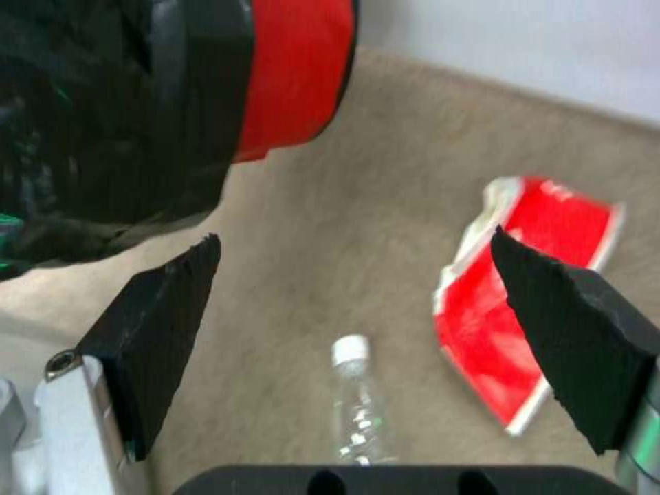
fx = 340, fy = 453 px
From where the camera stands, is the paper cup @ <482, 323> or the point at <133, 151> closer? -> the point at <133, 151>
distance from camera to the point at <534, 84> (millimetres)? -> 315 millimetres
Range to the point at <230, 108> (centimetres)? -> 19.6 centimetres
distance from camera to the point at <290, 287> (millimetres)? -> 395 millimetres
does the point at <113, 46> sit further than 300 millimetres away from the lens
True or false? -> false
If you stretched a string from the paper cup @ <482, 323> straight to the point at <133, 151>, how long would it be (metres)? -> 0.265 metres
